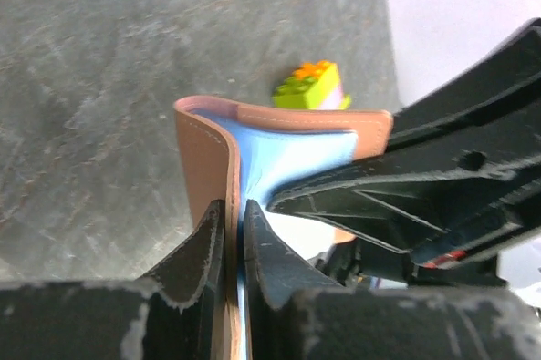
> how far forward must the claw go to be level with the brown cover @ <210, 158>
0.5 inches
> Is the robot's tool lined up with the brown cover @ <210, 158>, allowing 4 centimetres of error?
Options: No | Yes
Yes
